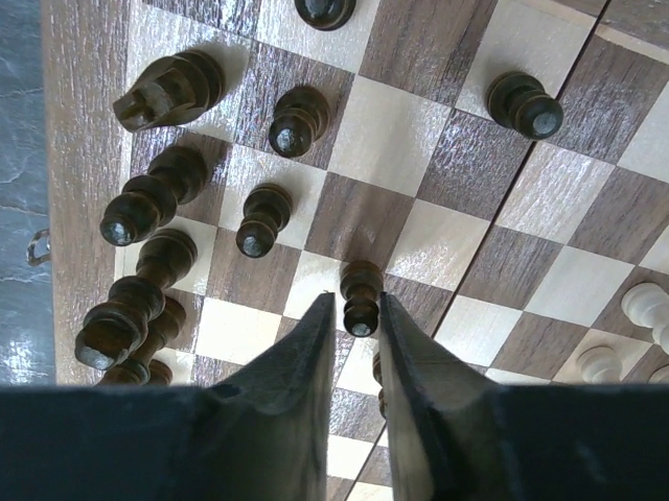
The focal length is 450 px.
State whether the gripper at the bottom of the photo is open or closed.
The gripper is slightly open, with its two fingertips close together and a narrow gap between them.

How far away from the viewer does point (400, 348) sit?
9.6 cm

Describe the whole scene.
A wooden chessboard is seen from above, with dark brown chess pieces spread over the left and middle and a few pale pieces at the right edge. A dark two-fingered gripper reaches in from the bottom, with its tips near a dark pawn. A gray surface shows beyond the board on the left.

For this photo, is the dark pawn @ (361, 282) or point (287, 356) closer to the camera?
point (287, 356)

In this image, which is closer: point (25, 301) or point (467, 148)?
point (467, 148)

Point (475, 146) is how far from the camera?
13.6 cm

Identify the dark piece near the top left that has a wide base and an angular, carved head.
It is a dark wooden chess knight.

